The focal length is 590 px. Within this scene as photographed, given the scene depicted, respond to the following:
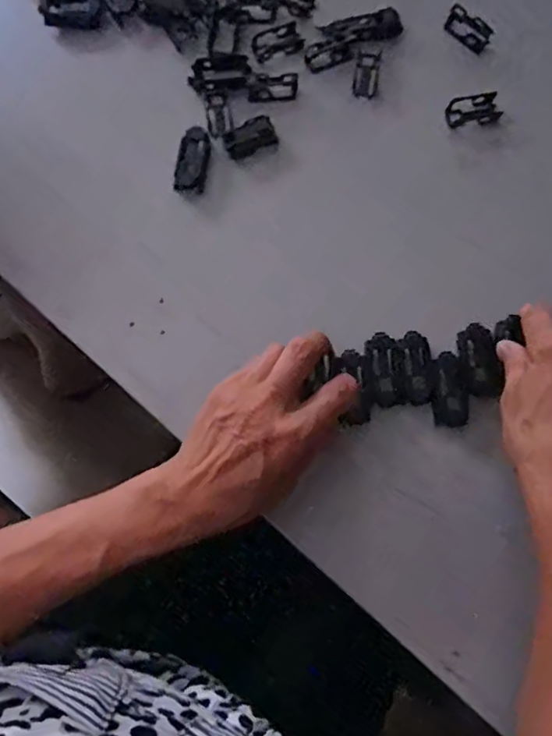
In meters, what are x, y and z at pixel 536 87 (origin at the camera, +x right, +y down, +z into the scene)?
(0.203, -0.218, 0.459)

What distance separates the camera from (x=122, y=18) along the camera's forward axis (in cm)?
47.5

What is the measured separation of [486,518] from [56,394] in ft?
2.508

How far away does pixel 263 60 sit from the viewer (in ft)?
1.545

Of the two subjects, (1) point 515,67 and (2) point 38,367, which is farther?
(2) point 38,367

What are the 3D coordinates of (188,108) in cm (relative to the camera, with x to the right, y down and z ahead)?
(-6.8, -20.1, 45.8)

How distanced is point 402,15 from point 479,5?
6.3 cm

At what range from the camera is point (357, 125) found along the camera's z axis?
46.5cm

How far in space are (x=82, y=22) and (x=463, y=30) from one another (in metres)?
0.306

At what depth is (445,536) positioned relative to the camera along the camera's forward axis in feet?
1.294

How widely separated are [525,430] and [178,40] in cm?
39.5

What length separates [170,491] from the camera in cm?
34.8

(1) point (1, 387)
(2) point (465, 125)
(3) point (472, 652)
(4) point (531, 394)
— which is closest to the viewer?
(4) point (531, 394)

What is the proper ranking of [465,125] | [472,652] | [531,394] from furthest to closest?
[465,125]
[472,652]
[531,394]

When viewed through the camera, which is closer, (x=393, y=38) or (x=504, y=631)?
(x=504, y=631)

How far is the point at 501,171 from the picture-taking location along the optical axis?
17.88 inches

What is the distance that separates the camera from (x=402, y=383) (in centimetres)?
40.9

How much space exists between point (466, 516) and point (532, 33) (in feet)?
1.255

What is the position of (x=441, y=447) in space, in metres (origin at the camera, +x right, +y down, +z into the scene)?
(0.114, 0.054, 0.405)

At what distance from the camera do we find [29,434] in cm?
96.5

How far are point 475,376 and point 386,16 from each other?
29.7cm

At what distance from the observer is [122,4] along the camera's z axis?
18.77 inches

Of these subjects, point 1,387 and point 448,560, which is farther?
point 1,387
